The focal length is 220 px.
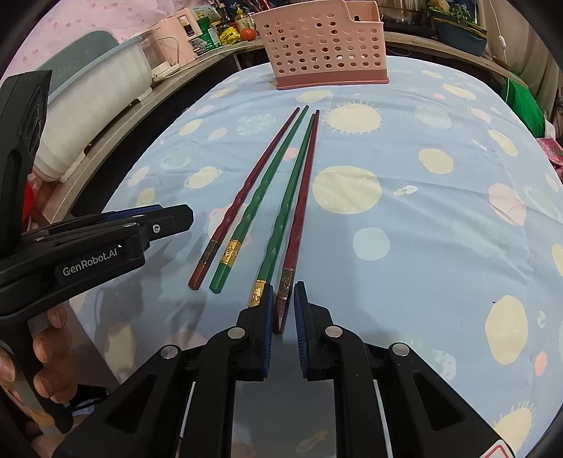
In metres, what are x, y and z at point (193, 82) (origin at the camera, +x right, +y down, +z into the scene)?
(-0.296, -0.508, 0.539)

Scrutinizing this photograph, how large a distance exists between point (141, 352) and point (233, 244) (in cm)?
12.0

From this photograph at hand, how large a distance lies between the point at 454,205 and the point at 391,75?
0.29 m

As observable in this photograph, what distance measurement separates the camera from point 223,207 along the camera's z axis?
18.3cm

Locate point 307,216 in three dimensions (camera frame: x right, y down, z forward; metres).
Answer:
(0.018, -0.015, 0.156)

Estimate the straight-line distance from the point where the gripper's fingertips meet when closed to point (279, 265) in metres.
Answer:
0.02

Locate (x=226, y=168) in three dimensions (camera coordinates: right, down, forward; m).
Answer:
(-0.058, -0.070, 0.212)

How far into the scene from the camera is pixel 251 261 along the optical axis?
0.15 m

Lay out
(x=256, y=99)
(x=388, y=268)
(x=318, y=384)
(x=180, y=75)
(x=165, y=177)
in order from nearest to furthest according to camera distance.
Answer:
1. (x=318, y=384)
2. (x=388, y=268)
3. (x=165, y=177)
4. (x=256, y=99)
5. (x=180, y=75)

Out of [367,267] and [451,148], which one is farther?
[451,148]

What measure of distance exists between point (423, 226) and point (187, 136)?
1.088 feet

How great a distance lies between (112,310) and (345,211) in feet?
0.76

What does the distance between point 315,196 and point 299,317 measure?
0.10 metres

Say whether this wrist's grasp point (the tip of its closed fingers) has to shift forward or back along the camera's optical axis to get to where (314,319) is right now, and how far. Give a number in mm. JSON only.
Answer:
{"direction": "back", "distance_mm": 42}

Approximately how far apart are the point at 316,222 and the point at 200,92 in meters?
0.72

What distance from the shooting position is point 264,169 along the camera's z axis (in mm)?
194

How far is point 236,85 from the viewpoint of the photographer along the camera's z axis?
38.0cm

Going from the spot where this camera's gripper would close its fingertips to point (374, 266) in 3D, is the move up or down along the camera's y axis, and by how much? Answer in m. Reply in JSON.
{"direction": "up", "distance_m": 0.018}

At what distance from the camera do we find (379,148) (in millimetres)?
174

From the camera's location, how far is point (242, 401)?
0.10m

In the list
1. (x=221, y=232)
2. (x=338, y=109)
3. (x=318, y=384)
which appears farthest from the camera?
(x=338, y=109)

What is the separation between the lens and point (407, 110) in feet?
0.64

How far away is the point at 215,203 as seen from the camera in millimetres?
189

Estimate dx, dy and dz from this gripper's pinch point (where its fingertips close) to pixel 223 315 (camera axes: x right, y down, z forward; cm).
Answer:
(-4.0, 1.5, 0.3)

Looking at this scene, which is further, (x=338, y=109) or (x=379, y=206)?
(x=338, y=109)

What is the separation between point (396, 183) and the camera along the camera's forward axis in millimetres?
150
